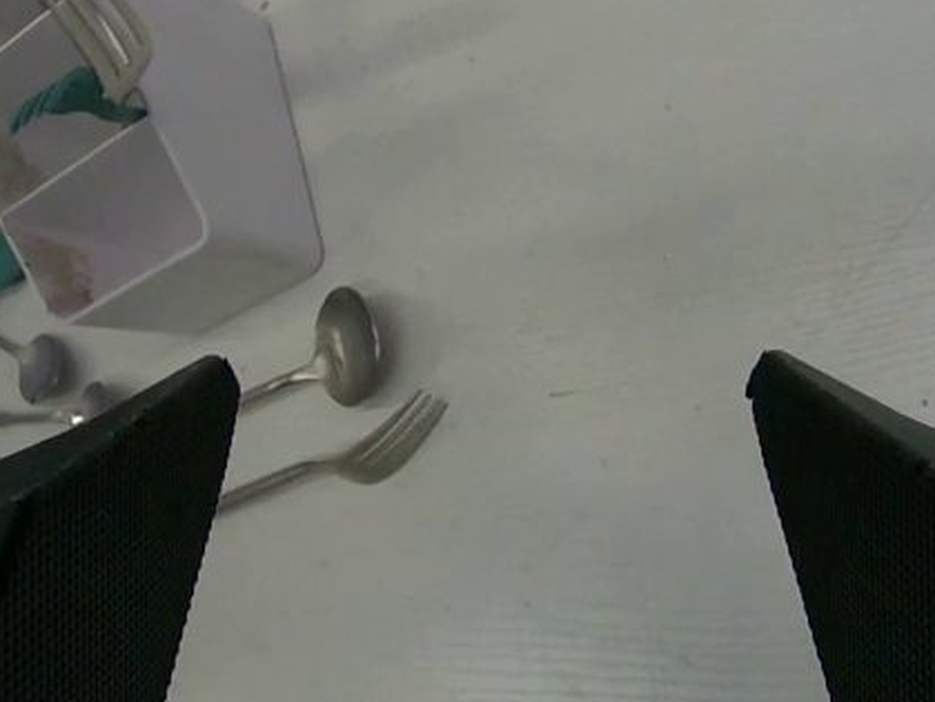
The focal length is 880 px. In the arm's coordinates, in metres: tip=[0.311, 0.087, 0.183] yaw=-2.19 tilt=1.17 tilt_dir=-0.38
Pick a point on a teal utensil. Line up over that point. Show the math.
Teal utensil: pixel (74, 103)
Where the gripper would land: (750, 407)
Offset right in the picture ~ -0.239 m
Offset up in the picture ~ 0.122 m
Picture right, in the arm's axes = (cos(yaw), sin(yaw)) = (cos(-2.19), sin(-2.19)) = (-0.580, -0.814)
Picture up, in the arm's axes = (-sin(yaw), cos(yaw)) = (0.814, -0.580)
Move = offset right * picture right + offset up * picture up = -0.239 * (-0.580, -0.814) + 0.122 * (0.814, -0.580) = (0.238, 0.124) m
Goal = tip + move = (0.311, 0.087) + (0.238, 0.124) = (0.549, 0.211) m
Distance to move = sqrt(0.238**2 + 0.124**2) = 0.268 m
Lined up before the move (within 0.02 m)? 0.268 >= 0.02, so no
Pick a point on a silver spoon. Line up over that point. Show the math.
Silver spoon: pixel (341, 344)
Where the gripper would land: (750, 407)
Offset right in the picture ~ -0.156 m
Offset up in the picture ~ 0.028 m
Picture right, in the arm's axes = (cos(yaw), sin(yaw)) = (cos(-2.19), sin(-2.19)) = (-0.580, -0.814)
Picture up, in the arm's axes = (-sin(yaw), cos(yaw)) = (0.814, -0.580)
Move = offset right * picture right + offset up * picture up = -0.156 * (-0.580, -0.814) + 0.028 * (0.814, -0.580) = (0.113, 0.111) m
Goal = tip + move = (0.311, 0.087) + (0.113, 0.111) = (0.424, 0.198) m
Distance to move = sqrt(0.113**2 + 0.111**2) = 0.158 m
Lined up before the move (within 0.02 m)? 0.158 >= 0.02, so no
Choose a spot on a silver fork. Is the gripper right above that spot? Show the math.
Silver fork: pixel (370, 444)
Where the gripper would land: (750, 407)
Offset right in the picture ~ -0.156 m
Offset up in the picture ~ -0.012 m
Picture right, in the arm's axes = (cos(yaw), sin(yaw)) = (cos(-2.19), sin(-2.19)) = (-0.580, -0.814)
Picture up, in the arm's axes = (-sin(yaw), cos(yaw)) = (0.814, -0.580)
Move = offset right * picture right + offset up * picture up = -0.156 * (-0.580, -0.814) + (-0.012) * (0.814, -0.580) = (0.081, 0.134) m
Goal = tip + move = (0.311, 0.087) + (0.081, 0.134) = (0.392, 0.221) m
Distance to move = sqrt(0.081**2 + 0.134**2) = 0.157 m
Lined up (within 0.02 m)? 0.157 >= 0.02, so no
